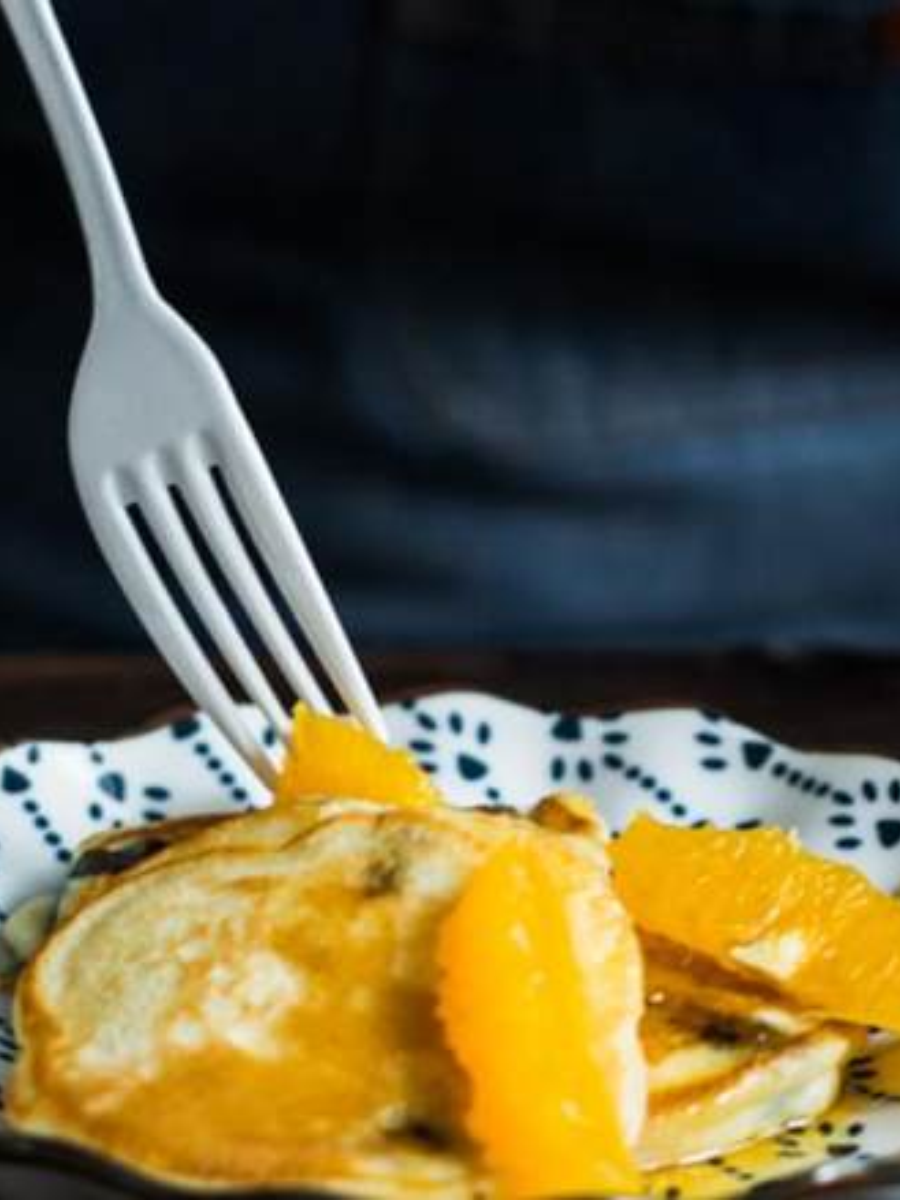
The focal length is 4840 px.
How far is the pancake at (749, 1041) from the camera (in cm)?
60.1
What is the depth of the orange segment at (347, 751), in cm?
64.7
